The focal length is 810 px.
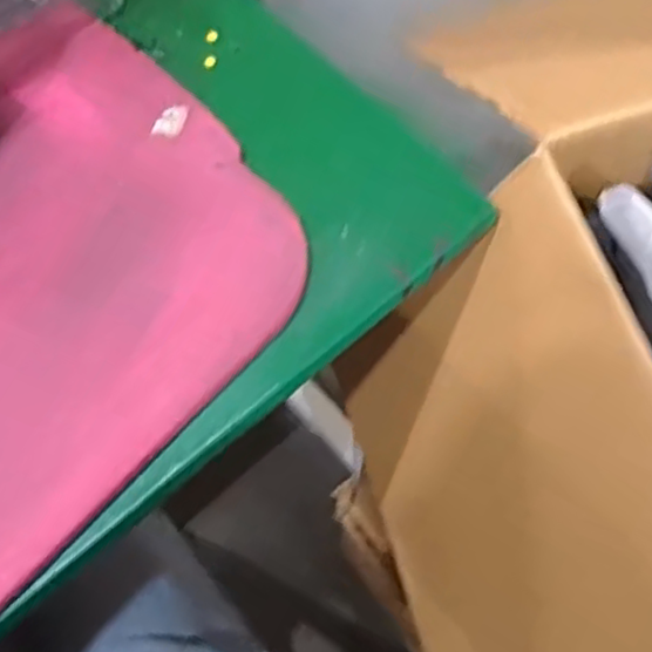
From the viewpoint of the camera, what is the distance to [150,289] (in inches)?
16.62

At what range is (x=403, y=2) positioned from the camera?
1.517 meters

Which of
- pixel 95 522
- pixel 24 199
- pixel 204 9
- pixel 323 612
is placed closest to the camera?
pixel 95 522

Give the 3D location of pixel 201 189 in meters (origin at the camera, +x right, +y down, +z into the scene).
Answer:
(-0.068, -0.076, 0.444)

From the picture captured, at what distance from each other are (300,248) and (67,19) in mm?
213

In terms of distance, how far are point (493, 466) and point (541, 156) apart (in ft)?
0.602

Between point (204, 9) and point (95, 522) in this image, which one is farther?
point (204, 9)

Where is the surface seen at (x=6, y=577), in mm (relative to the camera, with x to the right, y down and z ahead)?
(-140, 110, 370)

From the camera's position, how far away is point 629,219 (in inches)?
16.53

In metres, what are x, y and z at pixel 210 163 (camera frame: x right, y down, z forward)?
(-0.064, -0.092, 0.451)

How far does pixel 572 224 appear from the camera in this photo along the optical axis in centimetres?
41.6

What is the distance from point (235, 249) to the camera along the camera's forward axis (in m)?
0.428

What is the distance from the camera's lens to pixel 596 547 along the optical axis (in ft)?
1.405

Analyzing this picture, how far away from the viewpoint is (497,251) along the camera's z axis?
45.4cm

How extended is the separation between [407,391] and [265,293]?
0.163m

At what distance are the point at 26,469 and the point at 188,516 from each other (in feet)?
2.715

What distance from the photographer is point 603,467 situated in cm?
41.5

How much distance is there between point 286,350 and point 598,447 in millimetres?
169

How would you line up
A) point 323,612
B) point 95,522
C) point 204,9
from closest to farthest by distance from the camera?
point 95,522 → point 204,9 → point 323,612

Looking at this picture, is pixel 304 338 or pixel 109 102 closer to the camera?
pixel 304 338

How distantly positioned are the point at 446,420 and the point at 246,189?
0.633ft

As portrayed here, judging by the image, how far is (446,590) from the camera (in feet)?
1.750

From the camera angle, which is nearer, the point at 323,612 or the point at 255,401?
the point at 255,401
